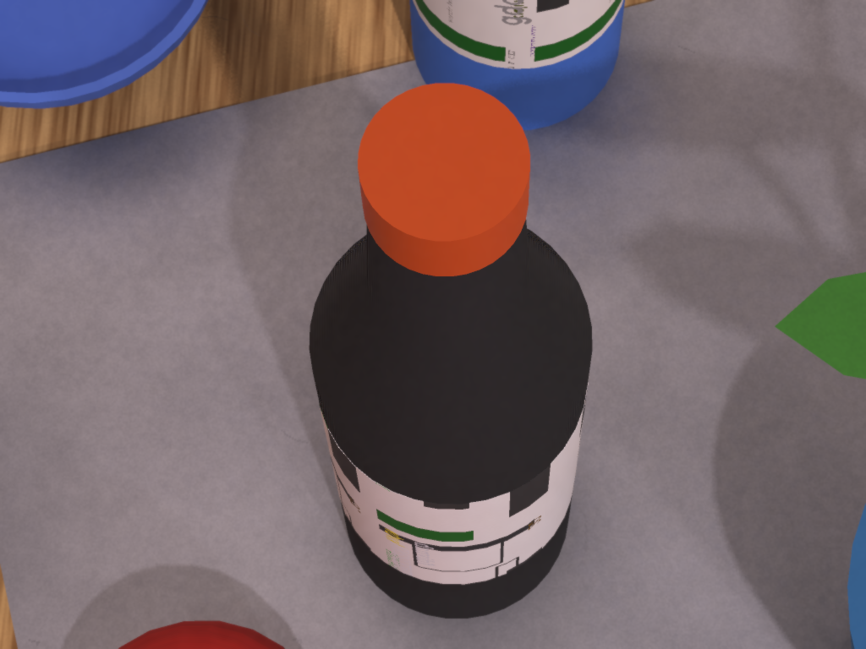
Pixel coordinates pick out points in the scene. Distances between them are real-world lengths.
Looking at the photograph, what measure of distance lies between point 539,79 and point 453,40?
0.027 meters

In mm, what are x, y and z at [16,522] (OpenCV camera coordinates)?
(-112, 53, 618)

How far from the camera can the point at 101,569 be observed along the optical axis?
0.613 metres

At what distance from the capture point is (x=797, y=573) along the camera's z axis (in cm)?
60.9

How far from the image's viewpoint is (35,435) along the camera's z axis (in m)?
0.626

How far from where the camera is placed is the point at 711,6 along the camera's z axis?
2.184ft

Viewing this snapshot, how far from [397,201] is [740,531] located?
246 millimetres

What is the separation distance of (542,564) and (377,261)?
0.187 m

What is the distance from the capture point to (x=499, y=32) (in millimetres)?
597

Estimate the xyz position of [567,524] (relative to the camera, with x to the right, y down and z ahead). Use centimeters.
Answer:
(3.5, 5.2, 59.8)

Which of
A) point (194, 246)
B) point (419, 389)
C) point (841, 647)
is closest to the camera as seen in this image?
point (419, 389)

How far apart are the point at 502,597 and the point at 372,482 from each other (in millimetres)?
103

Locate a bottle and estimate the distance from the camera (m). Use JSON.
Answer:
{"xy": [451, 362], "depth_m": 0.448}

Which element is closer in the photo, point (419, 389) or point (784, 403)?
point (419, 389)

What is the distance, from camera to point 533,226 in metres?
0.644

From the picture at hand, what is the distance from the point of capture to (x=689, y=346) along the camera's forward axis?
631mm

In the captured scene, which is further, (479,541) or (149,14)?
(149,14)

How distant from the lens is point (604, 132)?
653mm
